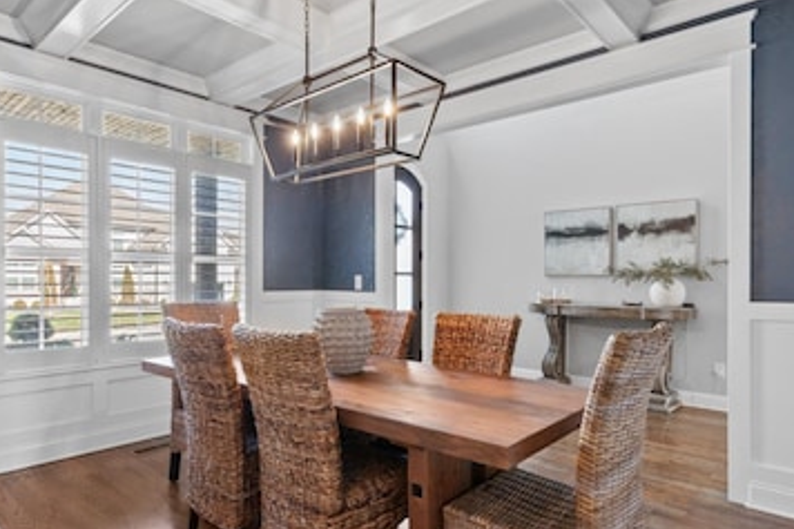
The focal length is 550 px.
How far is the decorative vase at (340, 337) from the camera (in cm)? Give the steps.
Edges: (343, 306), (343, 376)
True size ~ 31.4 cm
Apparent size = 376 - 306 = 70 px
Depth = focal length * true size / apparent size = 550 * 31.4 / 70 = 246.7 cm
